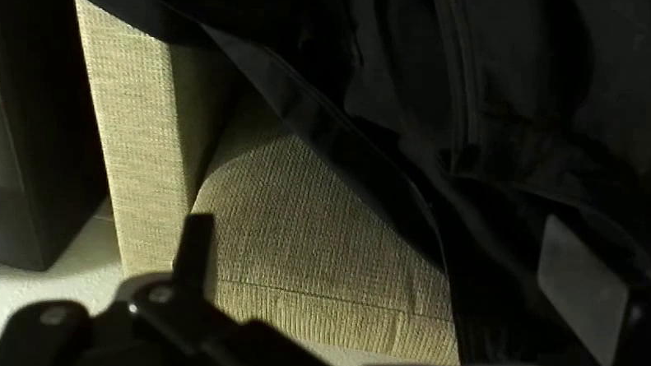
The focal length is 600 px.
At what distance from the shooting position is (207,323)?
0.104 m

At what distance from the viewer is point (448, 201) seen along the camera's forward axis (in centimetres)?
66.5

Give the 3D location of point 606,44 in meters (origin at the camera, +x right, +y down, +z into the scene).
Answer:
(0.229, -0.114, 0.520)

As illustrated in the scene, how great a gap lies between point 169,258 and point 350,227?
0.959ft

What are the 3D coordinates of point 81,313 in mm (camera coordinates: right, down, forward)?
(-44, 24, 106)

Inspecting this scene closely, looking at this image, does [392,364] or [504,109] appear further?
[392,364]

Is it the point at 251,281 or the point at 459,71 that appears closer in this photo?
the point at 459,71

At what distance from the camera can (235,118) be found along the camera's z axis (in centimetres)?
83.4

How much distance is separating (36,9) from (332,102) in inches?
16.01

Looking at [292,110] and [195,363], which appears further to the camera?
[292,110]

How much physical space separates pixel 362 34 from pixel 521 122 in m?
0.183

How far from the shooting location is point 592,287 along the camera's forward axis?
0.143m

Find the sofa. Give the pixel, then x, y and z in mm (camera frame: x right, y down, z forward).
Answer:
(305, 224), at (-24, 48, 704)

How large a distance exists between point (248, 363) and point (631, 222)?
0.531 metres

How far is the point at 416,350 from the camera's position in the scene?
700 mm

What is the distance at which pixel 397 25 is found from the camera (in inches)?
23.85

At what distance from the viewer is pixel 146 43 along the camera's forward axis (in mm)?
646

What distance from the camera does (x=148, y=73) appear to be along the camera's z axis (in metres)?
0.669
